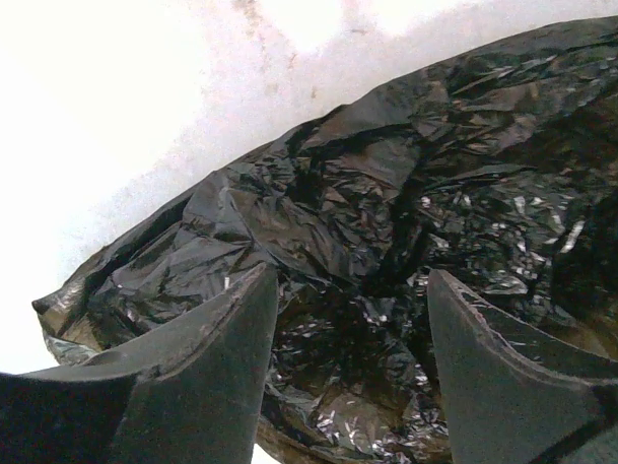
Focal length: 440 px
Where along the depth axis is the point at (559,45), counting from the camera? Use millimeters. Just the number.
Answer: 186
Depth to the point at (133,172), please. Use millimeters. Just the number.
Answer: 232
Check whether the distance from the camera to the point at (391,357) exceeds 300 mm.
Answer: no
how far away is the point at (565,305) from the camera in this shot
Use millimeters. Just the number.
Answer: 201
The point at (204,51) closer than 300 mm to the lens?
Answer: yes
